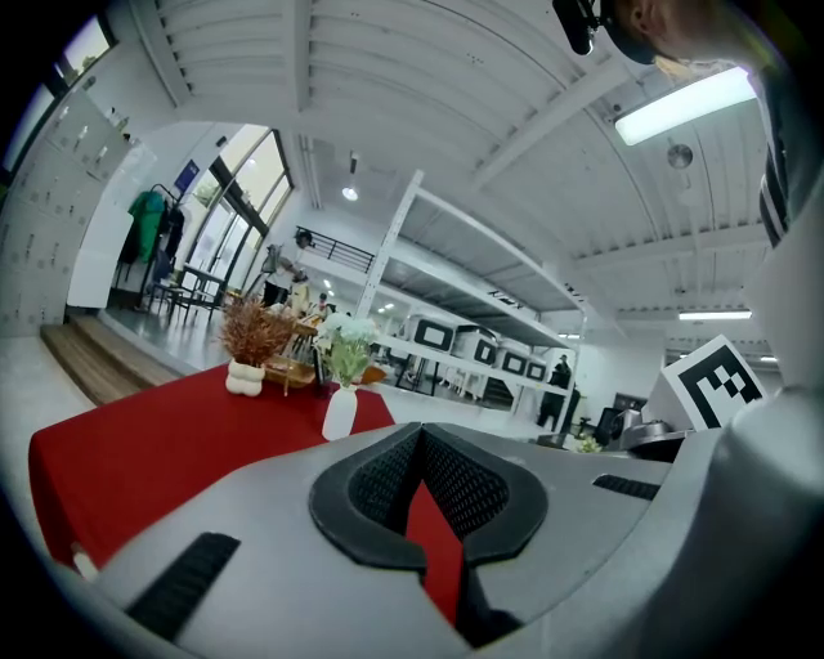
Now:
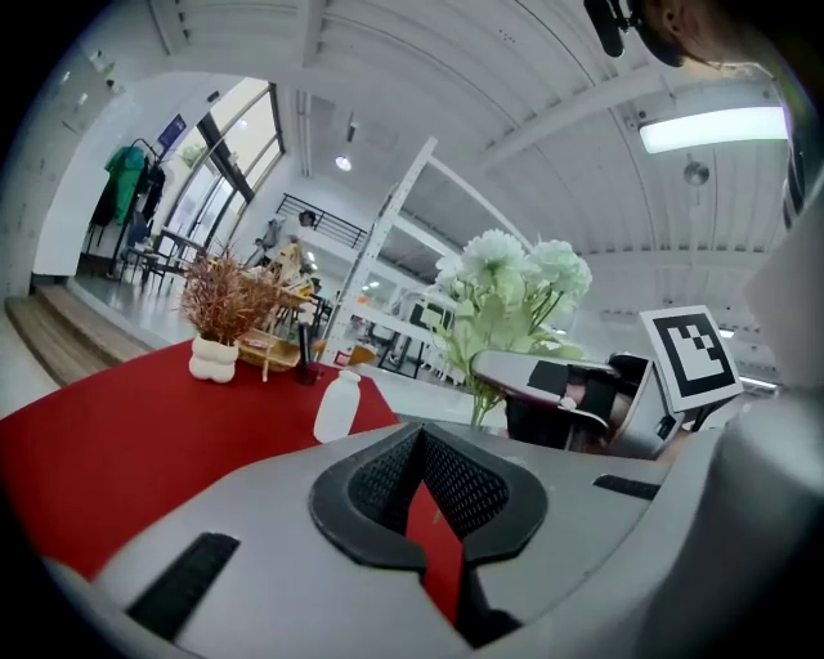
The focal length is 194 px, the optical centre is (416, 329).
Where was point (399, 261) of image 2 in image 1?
[403, 285]
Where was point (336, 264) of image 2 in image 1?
[351, 289]
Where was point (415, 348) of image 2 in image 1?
[431, 366]
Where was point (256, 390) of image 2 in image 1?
[279, 403]
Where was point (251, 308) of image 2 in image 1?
[274, 338]
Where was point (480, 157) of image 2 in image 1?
[472, 177]
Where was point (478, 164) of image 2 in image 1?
[470, 184]
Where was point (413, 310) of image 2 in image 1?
[417, 330]
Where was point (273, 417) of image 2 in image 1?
[291, 421]
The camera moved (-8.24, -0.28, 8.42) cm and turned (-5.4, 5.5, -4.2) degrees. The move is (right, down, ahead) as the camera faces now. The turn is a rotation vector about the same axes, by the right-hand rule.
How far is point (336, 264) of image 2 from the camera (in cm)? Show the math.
Match in image 1: (351, 289)
Lens distortion: small
Corrected for the turn = (351, 289) rotated by (5.4, -5.5, 4.2) degrees = (332, 262)
Parallax in x = 332 - 336 = -4 px, too small to triangulate
Depth by eye ~ 564.6 cm
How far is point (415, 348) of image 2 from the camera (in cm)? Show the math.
Match in image 1: (431, 366)
Lens distortion: small
Corrected for the turn = (431, 366) rotated by (5.4, -5.5, 4.2) degrees = (410, 348)
Parallax in x = 410 - 415 = -5 px, too small to triangulate
Depth by eye ~ 474.3 cm
